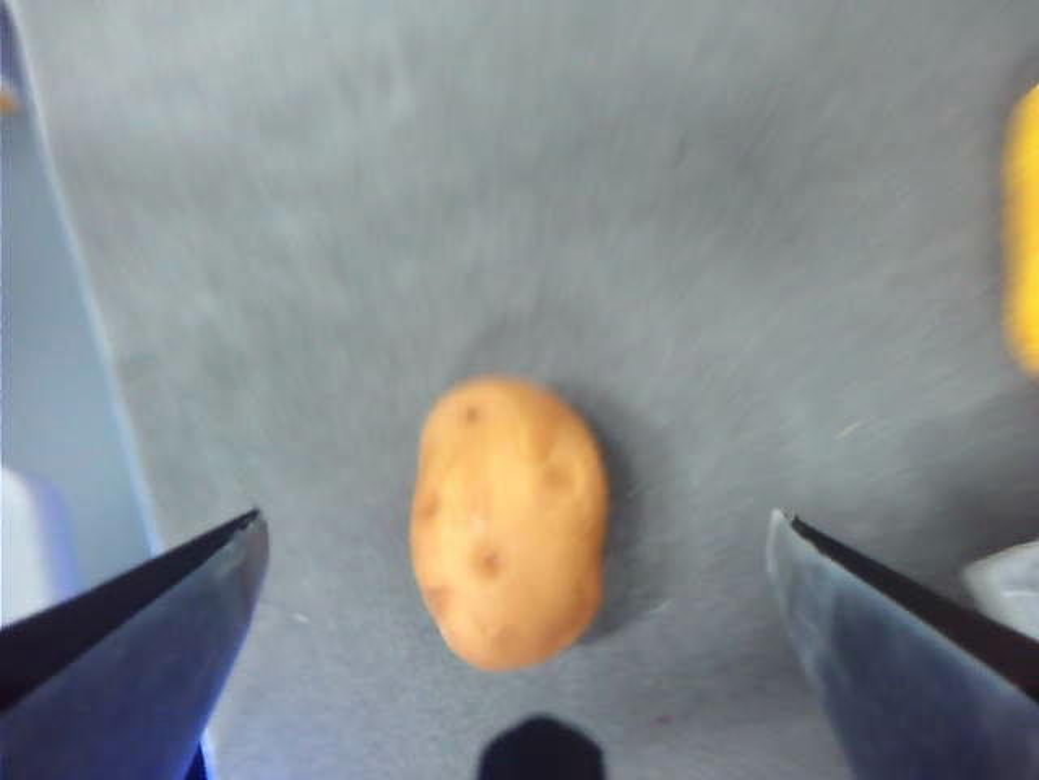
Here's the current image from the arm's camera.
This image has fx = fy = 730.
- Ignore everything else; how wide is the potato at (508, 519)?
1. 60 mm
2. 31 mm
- 1.
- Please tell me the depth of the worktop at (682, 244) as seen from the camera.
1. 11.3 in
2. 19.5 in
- 1.
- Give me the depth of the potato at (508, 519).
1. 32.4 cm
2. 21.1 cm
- 2.
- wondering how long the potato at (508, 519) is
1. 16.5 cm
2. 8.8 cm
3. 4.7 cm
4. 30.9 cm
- 2.
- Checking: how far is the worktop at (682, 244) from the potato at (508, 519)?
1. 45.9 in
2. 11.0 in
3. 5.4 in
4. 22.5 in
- 3.
